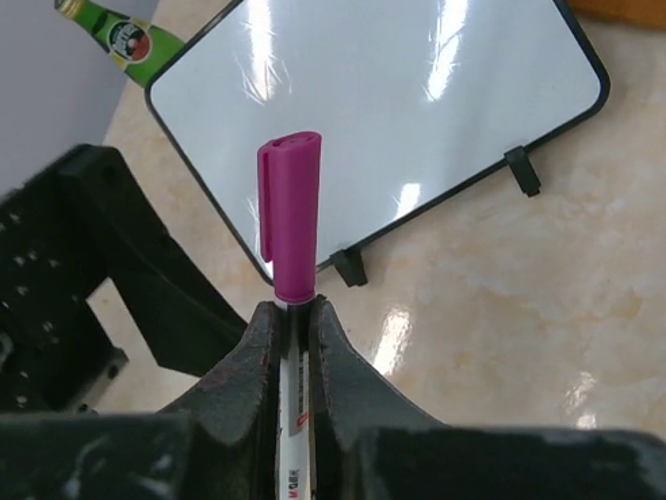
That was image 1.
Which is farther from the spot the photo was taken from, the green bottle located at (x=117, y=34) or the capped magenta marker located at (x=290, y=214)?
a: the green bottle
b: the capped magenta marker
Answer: a
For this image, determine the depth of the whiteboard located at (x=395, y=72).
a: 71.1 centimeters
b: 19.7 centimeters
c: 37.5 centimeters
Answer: c
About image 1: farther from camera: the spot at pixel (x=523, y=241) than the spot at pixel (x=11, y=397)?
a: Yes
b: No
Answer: a
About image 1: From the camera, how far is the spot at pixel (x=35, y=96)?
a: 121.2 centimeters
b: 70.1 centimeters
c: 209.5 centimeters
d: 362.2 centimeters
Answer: b
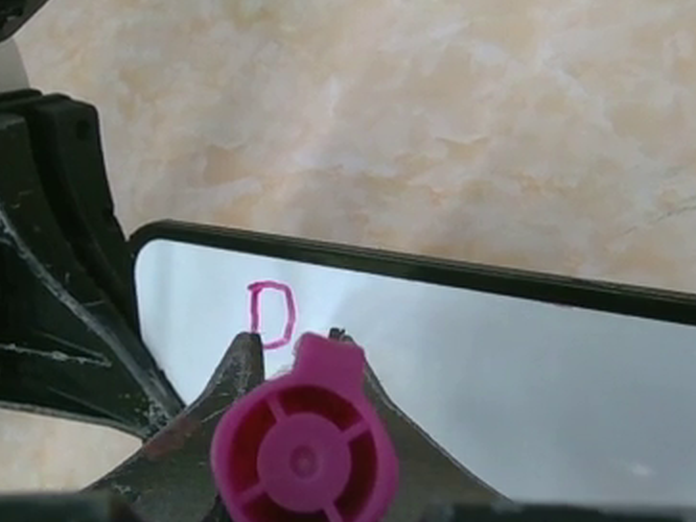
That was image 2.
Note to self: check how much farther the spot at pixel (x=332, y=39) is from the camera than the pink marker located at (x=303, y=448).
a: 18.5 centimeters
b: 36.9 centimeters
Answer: b
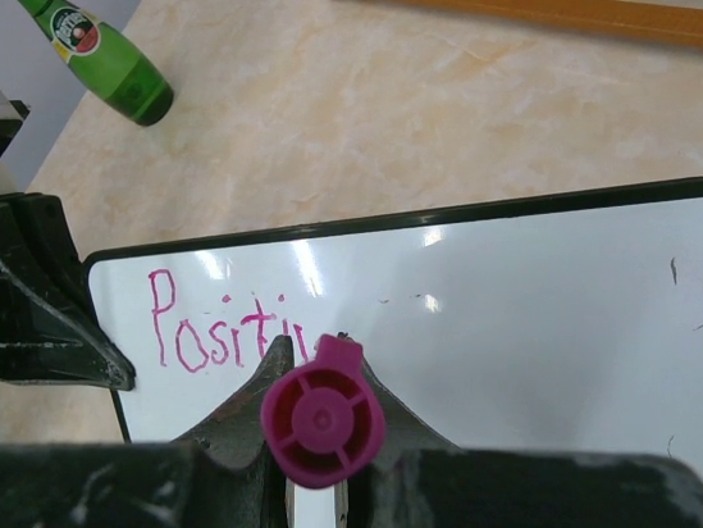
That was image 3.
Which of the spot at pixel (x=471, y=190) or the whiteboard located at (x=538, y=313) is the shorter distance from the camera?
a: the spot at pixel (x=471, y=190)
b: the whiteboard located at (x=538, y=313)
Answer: b
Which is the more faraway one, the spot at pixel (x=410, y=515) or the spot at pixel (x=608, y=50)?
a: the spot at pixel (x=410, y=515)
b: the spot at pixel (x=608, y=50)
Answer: b
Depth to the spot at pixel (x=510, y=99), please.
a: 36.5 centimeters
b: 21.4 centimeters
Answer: a
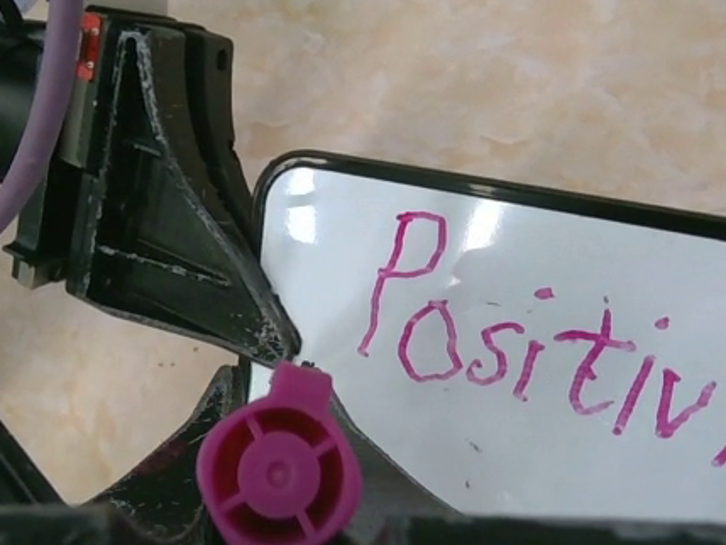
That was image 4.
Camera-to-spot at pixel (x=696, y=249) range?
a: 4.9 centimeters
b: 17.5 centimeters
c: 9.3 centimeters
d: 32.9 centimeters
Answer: b
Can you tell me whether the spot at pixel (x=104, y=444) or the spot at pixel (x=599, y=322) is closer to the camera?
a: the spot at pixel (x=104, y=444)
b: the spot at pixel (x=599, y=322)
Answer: b
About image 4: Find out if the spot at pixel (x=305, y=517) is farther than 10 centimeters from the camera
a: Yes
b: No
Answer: b
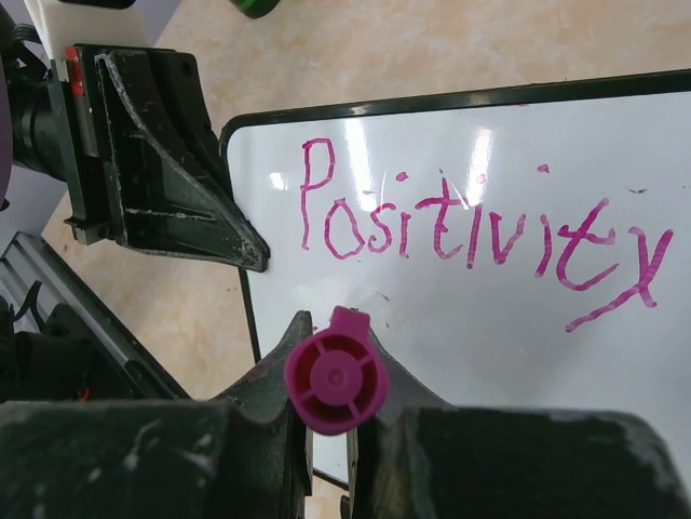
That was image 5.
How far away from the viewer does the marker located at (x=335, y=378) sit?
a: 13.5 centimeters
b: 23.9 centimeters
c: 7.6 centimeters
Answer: c
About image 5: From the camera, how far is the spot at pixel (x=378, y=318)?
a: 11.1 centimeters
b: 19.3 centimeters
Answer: b
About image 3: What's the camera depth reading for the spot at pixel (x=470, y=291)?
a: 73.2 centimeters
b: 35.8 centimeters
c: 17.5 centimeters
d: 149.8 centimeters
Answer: c
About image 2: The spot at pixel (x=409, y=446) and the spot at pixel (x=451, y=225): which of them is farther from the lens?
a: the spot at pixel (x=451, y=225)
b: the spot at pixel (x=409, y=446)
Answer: a
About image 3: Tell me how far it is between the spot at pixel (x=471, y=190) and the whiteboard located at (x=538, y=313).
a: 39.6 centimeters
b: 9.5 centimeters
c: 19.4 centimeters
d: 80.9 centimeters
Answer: c
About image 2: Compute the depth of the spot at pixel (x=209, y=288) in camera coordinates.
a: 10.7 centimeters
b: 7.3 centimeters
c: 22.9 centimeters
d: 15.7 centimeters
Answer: c
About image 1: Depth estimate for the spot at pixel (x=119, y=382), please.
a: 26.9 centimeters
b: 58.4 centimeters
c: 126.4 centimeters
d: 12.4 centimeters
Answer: b
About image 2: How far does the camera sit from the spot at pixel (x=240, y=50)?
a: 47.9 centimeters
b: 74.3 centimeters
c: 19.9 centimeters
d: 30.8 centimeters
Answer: a
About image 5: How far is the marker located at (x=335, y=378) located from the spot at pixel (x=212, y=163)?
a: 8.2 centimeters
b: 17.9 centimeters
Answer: b
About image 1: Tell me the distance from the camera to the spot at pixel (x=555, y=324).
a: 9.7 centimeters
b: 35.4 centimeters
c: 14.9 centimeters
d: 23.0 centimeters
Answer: b
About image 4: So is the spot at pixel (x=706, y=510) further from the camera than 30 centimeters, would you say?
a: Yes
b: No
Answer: b
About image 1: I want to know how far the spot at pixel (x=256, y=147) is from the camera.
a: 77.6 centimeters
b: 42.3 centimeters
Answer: b
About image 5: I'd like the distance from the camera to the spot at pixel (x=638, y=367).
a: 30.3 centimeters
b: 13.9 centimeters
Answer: b
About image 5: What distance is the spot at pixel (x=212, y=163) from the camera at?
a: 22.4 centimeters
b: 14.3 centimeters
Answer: a
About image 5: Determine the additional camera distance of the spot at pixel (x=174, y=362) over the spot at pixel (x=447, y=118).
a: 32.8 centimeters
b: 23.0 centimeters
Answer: b
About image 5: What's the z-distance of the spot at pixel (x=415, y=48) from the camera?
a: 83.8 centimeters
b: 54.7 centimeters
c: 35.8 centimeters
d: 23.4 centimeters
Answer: c
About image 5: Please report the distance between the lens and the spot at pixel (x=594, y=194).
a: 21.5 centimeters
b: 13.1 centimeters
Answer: b
